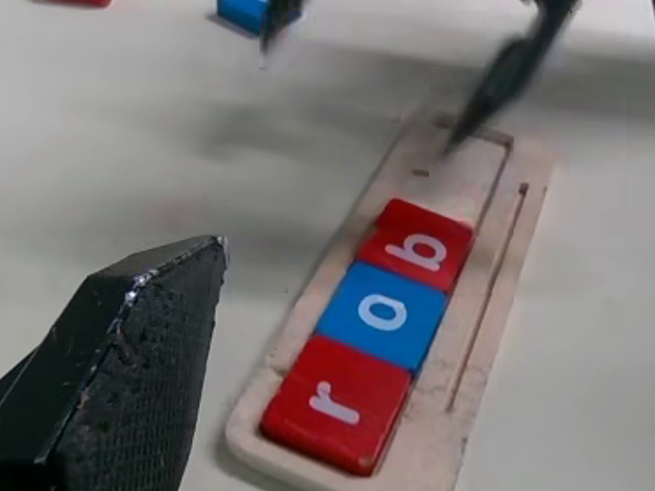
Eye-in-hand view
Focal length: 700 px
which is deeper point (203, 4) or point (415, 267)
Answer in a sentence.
My answer is point (203, 4).

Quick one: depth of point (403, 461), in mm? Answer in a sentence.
The camera is 185 mm from point (403, 461).

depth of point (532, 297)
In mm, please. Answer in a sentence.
It's roughly 234 mm from the lens.

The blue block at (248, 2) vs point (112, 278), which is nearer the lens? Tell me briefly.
Point (112, 278).

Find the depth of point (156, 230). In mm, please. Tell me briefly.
Around 242 mm.

